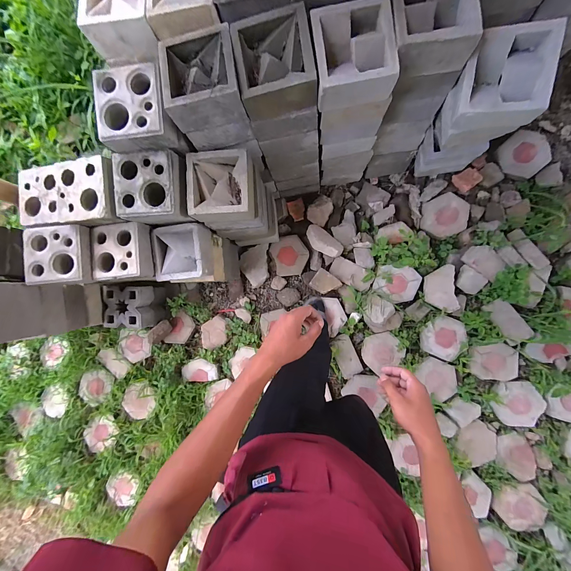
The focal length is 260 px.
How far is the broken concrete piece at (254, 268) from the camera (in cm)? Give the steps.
Edges: (255, 245), (255, 288)
Physical size ≈ 21.9 cm
Size in the image = 288 - 245 = 43 px
Depth = focal length · physical size / size in the image = 260 · 21.9 / 43 = 132.4 cm
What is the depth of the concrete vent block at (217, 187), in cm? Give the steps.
Edges: (221, 150), (221, 228)
Physical size ≈ 26.4 cm
Size in the image = 228 - 150 = 78 px
Depth = focal length · physical size / size in the image = 260 · 26.4 / 78 = 88.0 cm
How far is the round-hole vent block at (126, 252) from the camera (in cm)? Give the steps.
Edges: (91, 252), (152, 252)
Physical size ≈ 22.9 cm
Size in the image = 152 - 91 = 61 px
Depth = focal length · physical size / size in the image = 260 · 22.9 / 61 = 97.6 cm
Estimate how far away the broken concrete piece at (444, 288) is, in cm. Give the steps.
Edges: (449, 264), (448, 313)
Physical size ≈ 23.5 cm
Size in the image = √((449 - 448)² + (313 - 264)²) = 49 px
Depth = focal length · physical size / size in the image = 260 · 23.5 / 49 = 124.7 cm
